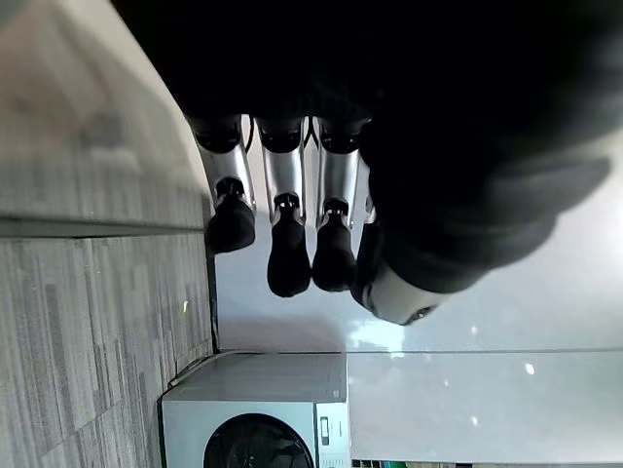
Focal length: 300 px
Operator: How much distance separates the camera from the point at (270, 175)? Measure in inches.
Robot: roughly 5.2 in
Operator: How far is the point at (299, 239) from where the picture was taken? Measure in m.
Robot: roughly 0.135 m
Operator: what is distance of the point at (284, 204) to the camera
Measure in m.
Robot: roughly 0.141 m
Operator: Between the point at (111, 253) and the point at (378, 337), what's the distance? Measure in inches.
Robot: roughly 49.4 in
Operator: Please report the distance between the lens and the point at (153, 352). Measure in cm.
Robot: roughly 122.8 cm
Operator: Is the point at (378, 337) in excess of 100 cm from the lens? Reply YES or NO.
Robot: YES
